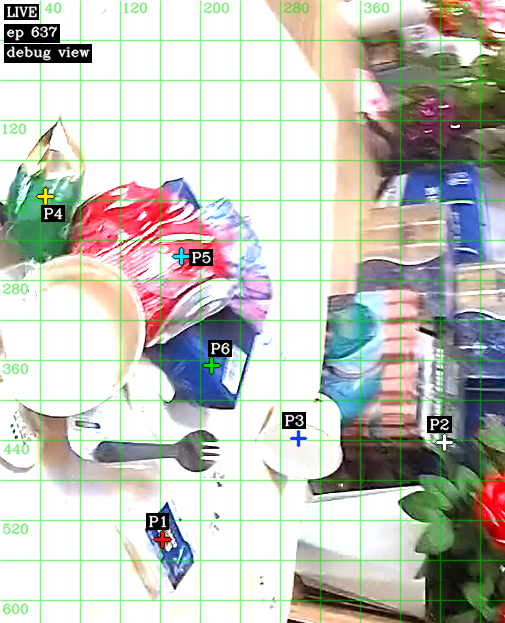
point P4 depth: 0.311 m
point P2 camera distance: 0.772 m
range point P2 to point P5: 0.587 m
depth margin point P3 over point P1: 0.162 m
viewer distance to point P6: 0.414 m
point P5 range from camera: 0.338 m
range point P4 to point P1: 0.251 m
